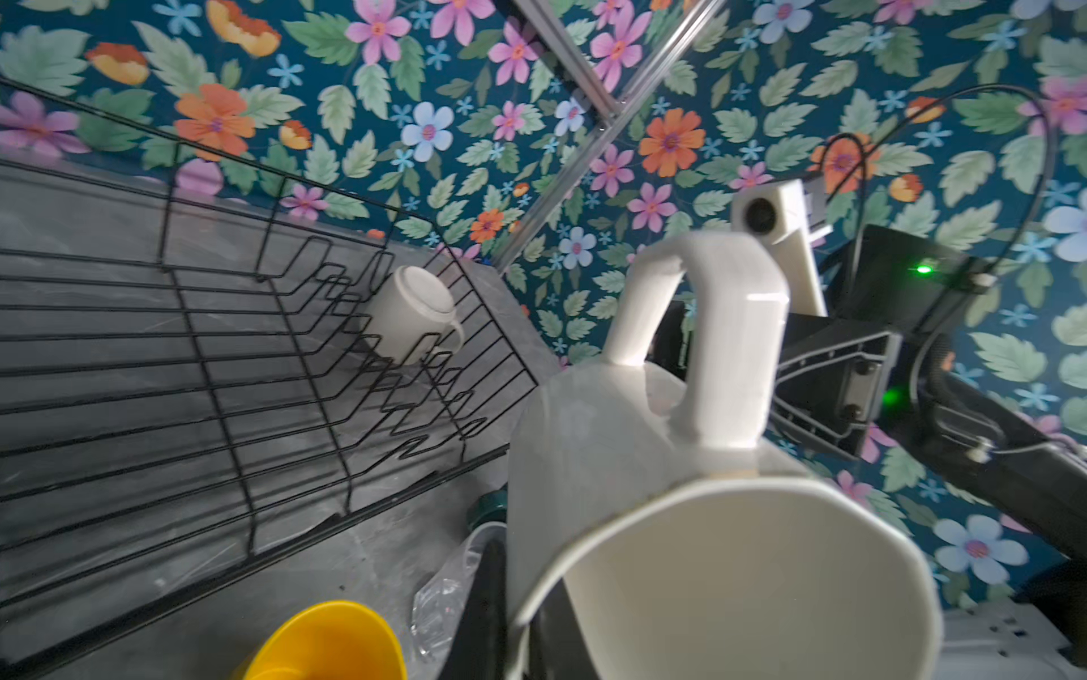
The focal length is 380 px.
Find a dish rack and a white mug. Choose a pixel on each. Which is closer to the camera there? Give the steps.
Dish rack: at (213, 428), depth ≈ 30.4 cm
White mug: at (413, 307), depth ≈ 40.2 cm
Compare the depths: 30.4 < 40.2
Closer to the camera: dish rack
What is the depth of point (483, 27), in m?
0.522
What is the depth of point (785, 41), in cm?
63.8
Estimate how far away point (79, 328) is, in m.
0.284
